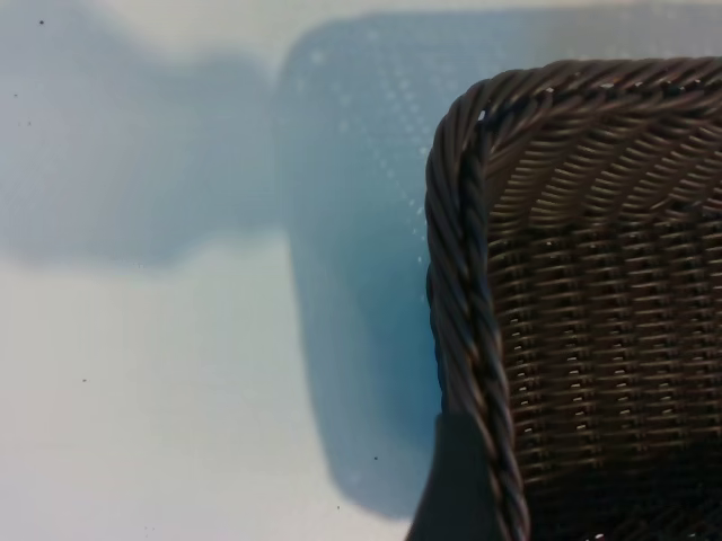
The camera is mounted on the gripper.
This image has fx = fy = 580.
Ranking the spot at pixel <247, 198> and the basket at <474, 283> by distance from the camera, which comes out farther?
The spot at pixel <247, 198>.

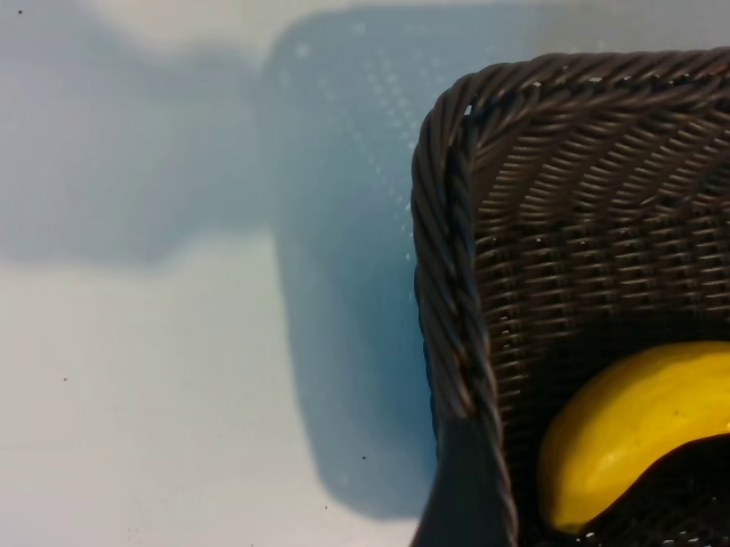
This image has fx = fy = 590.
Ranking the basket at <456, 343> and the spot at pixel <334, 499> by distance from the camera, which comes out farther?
The spot at pixel <334, 499>.

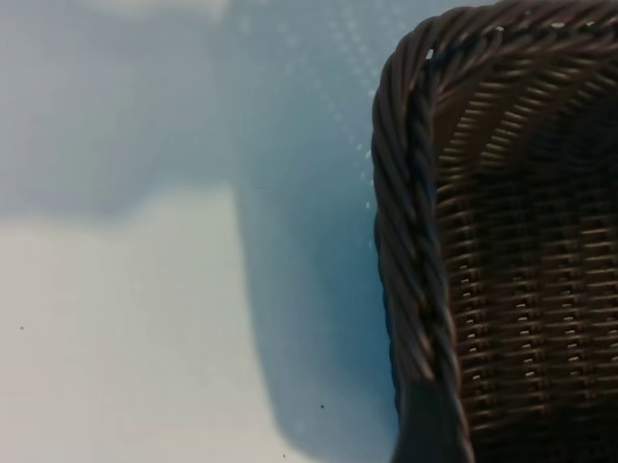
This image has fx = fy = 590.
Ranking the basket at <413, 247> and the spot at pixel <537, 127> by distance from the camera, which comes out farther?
The spot at pixel <537, 127>.

